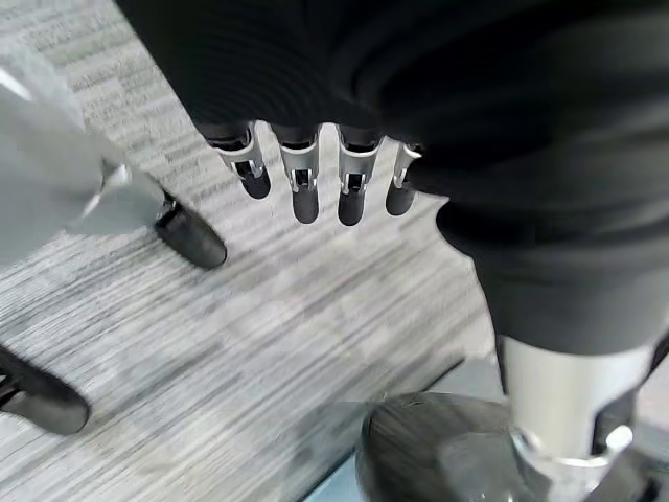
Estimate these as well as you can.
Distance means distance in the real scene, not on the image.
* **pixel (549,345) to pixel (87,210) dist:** 32.1 cm.
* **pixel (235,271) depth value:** 55.7 cm.
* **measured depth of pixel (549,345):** 7.4 cm.
